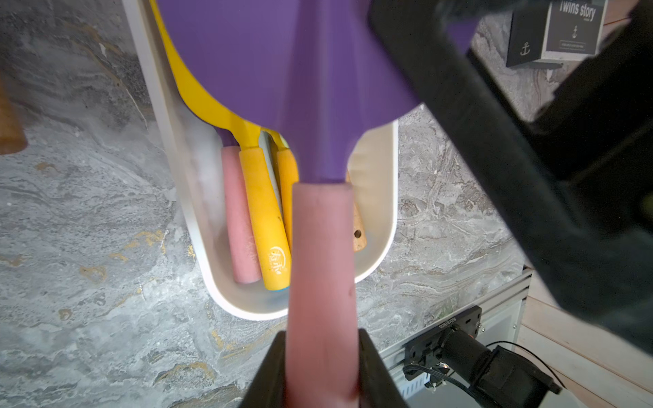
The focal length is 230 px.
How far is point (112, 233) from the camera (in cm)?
16.9
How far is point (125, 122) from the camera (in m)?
0.16
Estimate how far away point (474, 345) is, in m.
0.38
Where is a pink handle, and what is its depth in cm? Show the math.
Location: (246, 265)
Endpoints: (225, 147), (248, 282)
Size in pixels = sqrt((248 - 225)**2 + (282 - 147)**2) = 137 px
Real size ~ 9.9 cm
Distance = focal length * real size / size in pixels = 230 * 9.9 / 137 = 16.6 cm
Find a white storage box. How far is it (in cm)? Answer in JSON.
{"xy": [191, 140], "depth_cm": 17.4}
